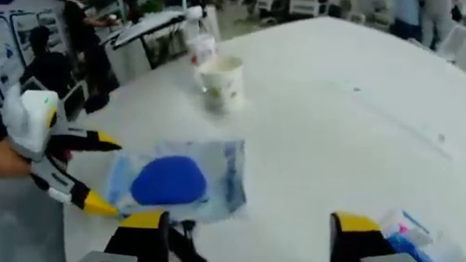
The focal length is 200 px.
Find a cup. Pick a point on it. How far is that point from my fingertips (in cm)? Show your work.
Where the fingertips would meet: pixel (262, 207), depth ≈ 12.8 cm
Cup: pixel (219, 88), depth ≈ 30.6 cm
Ahead = object depth - fingertip depth = 30.6 - 12.8 = 17.8 cm
Right of the fingertips ≈ -5.2 cm
Down from the fingertips ≈ -11.5 cm
Distance = sqrt(ahead^2 + right^2 + down^2) = sqrt(17.8^2 + (-5.2)^2 + (-11.5)^2) = 21.8 cm
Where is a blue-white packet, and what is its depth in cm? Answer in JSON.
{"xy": [219, 160], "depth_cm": 25.5}
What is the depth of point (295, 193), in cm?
21.3
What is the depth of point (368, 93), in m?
0.333
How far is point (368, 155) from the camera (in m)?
0.230
